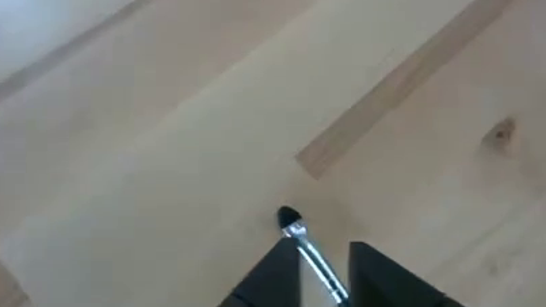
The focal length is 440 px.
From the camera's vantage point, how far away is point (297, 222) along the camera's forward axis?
15.4cm

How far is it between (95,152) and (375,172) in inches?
4.09

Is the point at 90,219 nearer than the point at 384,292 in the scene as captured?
No

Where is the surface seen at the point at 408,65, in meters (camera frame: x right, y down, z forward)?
(0.057, -0.037, 0.184)

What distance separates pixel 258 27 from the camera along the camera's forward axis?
0.618 ft

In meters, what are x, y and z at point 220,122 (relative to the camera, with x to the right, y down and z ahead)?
(-0.020, -0.012, 0.170)

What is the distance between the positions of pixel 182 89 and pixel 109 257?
0.225 feet

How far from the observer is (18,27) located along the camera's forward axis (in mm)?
183

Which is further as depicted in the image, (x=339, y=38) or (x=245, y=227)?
(x=339, y=38)

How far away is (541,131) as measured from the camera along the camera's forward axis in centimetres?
17.4

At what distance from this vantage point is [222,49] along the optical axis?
18.3 centimetres

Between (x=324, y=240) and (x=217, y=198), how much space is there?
0.04 metres

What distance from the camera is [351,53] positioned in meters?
0.18

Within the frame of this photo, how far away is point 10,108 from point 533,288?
0.20 meters

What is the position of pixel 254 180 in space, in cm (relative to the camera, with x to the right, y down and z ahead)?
(-0.7, 1.0, 16.1)

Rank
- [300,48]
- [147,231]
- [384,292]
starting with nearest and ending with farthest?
[384,292] → [147,231] → [300,48]

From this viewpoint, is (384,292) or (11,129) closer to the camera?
(384,292)

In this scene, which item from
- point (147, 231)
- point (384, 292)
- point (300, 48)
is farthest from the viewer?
point (300, 48)

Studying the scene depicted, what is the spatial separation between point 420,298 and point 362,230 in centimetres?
8.3

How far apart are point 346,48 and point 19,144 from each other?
132mm

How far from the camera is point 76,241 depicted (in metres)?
0.15

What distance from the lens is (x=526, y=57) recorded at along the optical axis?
0.620ft

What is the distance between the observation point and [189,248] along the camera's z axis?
0.492ft
